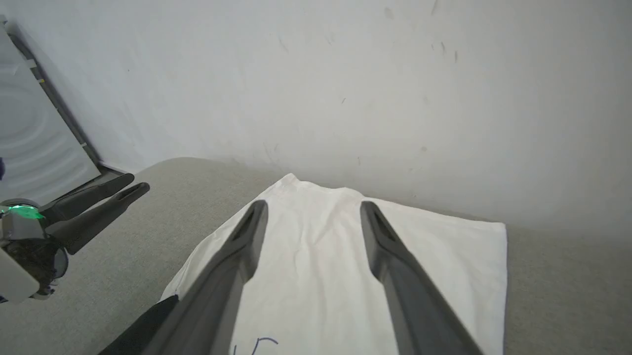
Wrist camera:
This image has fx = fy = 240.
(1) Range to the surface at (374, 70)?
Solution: approx. 39.9 cm
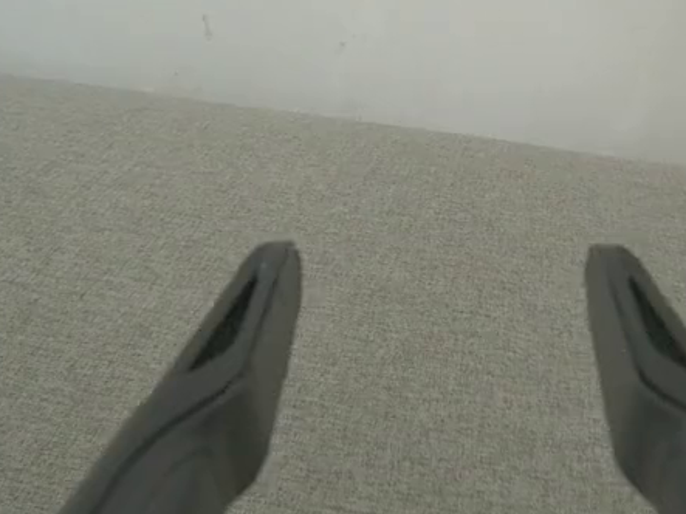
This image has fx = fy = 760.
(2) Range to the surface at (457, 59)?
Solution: approx. 55.3 cm
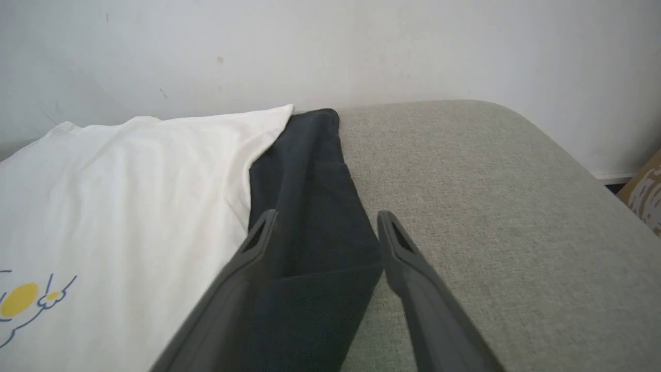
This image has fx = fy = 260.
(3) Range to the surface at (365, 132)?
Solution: approx. 28.6 cm
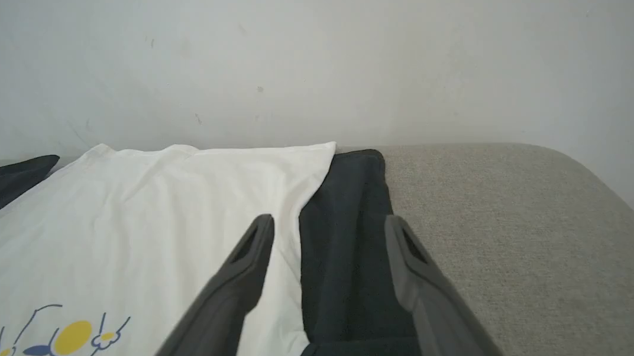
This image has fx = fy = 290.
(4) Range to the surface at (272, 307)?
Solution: approx. 18.9 cm
